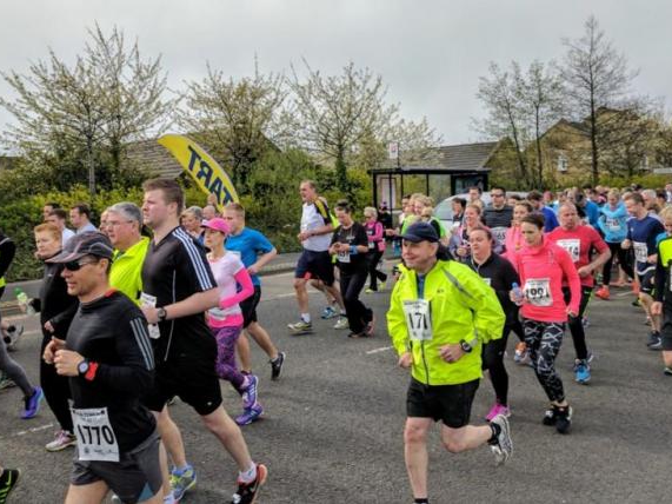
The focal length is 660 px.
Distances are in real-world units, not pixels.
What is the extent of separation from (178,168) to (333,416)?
80.9 feet

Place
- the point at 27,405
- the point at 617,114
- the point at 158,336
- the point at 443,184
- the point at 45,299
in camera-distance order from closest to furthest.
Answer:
1. the point at 158,336
2. the point at 45,299
3. the point at 27,405
4. the point at 443,184
5. the point at 617,114

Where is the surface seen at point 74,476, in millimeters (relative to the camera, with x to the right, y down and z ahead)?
(-1118, 960, 2766)

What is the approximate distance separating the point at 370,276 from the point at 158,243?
34.9 ft

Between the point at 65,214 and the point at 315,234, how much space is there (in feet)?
11.2

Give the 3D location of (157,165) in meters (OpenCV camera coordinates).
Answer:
(-7.23, -3.50, 26.34)

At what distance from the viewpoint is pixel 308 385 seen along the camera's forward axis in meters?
6.59

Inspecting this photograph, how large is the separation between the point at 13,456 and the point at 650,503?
4.31m

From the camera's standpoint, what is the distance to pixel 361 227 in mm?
9385

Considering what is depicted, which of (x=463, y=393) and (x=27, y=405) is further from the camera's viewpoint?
(x=27, y=405)

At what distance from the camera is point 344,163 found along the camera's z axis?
30.1 m

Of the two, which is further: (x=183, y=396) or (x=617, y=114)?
(x=617, y=114)

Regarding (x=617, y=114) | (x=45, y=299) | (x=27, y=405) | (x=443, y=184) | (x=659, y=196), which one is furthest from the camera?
(x=617, y=114)

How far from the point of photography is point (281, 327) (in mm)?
9500

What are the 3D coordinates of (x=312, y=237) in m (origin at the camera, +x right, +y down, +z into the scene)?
(-0.33, -0.20, 9.17)

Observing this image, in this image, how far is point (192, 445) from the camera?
497 cm

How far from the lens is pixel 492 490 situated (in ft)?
14.0

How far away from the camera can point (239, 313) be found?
5.55m

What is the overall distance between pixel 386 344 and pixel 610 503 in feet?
14.7

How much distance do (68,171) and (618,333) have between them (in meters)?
18.6

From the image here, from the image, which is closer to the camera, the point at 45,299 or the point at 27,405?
the point at 45,299

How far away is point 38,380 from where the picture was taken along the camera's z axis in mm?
6723

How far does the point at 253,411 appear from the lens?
18.1 ft
